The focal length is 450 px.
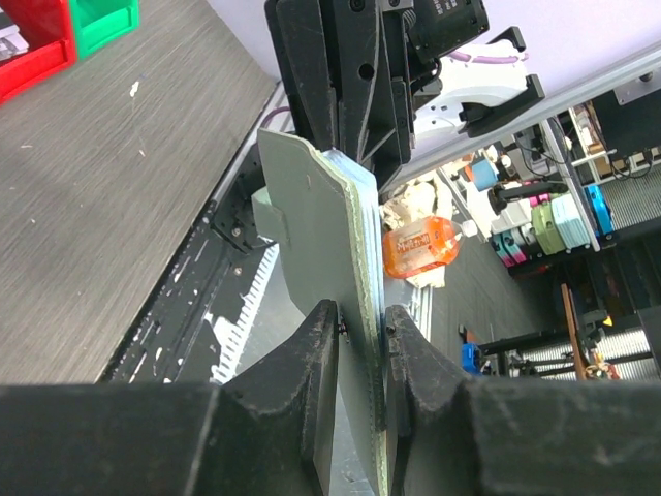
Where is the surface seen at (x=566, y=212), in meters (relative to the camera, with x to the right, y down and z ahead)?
(2.444, -0.369, 4.429)

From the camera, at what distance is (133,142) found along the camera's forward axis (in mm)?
551

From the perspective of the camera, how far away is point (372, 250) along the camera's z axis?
0.401 ft

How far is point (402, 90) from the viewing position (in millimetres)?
249

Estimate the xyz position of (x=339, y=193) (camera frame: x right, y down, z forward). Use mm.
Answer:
(3, -15, 125)

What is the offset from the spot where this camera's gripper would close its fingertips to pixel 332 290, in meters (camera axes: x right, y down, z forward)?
(-0.008, -0.005, -0.004)

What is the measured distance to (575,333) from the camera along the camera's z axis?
2.896 meters

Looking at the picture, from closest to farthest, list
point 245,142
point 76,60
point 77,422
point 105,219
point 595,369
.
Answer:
point 77,422 → point 105,219 → point 76,60 → point 245,142 → point 595,369

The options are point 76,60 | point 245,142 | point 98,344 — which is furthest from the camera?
point 245,142

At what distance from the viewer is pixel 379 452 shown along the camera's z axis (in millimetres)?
126

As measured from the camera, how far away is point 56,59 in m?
0.464

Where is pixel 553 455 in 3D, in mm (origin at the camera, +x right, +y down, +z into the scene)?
(15, 14, 29)

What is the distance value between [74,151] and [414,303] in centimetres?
72.6

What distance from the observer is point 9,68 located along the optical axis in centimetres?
41.4

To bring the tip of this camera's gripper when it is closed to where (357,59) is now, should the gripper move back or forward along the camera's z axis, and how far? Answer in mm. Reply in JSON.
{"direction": "forward", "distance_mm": 72}

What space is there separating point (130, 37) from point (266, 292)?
1.249 feet

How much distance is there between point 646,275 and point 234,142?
525.3 cm

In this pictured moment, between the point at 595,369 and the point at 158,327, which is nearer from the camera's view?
the point at 158,327

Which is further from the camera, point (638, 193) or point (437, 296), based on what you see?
point (638, 193)

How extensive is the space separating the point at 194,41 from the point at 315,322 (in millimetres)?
703

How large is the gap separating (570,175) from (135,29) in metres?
0.883

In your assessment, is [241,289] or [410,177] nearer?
[241,289]

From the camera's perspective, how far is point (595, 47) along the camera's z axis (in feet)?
2.305

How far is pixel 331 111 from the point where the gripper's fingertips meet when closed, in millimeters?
114

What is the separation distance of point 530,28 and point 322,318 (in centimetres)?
77.1

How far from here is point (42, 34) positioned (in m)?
0.463

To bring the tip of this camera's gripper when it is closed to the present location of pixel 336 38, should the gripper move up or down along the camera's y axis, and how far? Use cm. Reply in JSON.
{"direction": "up", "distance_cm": 12.4}
